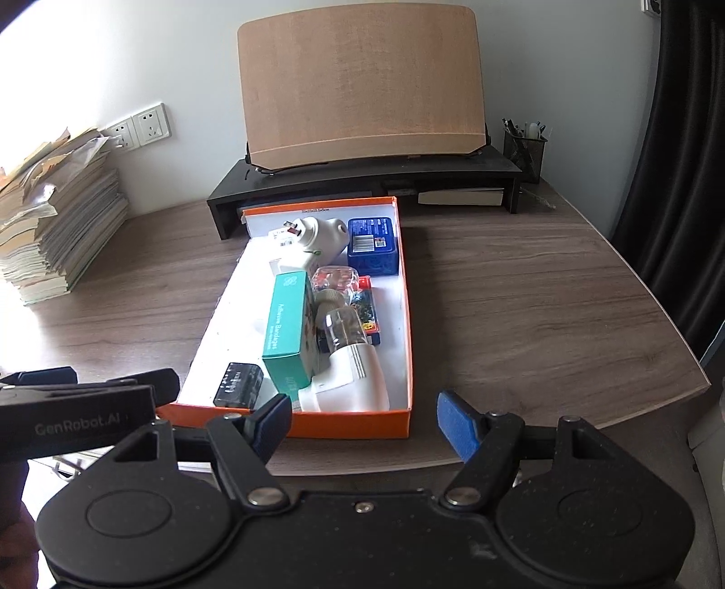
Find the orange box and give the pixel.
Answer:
(290, 426)

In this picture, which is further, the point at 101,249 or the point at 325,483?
the point at 101,249

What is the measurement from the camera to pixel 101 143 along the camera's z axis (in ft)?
1.559

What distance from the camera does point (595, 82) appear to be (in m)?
0.480

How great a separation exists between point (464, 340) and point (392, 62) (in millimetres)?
436

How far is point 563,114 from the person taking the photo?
550 mm

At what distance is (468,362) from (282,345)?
6.81 inches

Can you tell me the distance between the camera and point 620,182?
64.9 centimetres

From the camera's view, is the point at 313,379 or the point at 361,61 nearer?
the point at 313,379

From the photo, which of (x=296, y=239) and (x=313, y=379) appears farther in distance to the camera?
(x=296, y=239)

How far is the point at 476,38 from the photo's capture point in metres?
0.387

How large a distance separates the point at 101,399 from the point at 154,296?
16.02 inches

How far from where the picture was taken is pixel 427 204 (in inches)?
21.03

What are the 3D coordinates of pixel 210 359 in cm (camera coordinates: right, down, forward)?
(-16.4, 4.4, 33.8)

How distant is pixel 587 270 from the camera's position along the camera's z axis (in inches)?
15.39

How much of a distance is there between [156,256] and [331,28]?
19.17 inches

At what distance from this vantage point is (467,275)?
15.76 inches

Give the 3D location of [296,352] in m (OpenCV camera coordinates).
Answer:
(-0.049, 0.025, 0.243)
